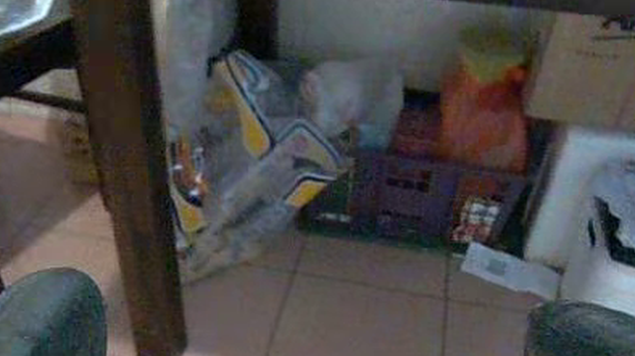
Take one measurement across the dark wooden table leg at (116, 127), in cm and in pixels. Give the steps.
Real size ≈ 8.1 cm
Edges: (90, 131), (160, 121)
Apparent size = √((160 - 90)² + (131 - 121)²) = 71 px
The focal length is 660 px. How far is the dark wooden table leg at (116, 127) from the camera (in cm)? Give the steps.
Distance = focal length · real size / apparent size = 660 · 8.1 / 71 = 75.3 cm
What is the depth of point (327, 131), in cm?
114.8
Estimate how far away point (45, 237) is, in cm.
126.2
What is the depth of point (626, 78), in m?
0.991
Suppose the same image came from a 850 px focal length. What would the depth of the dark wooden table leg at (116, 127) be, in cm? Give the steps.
Distance = focal length · real size / apparent size = 850 · 8.1 / 71 = 97.0 cm
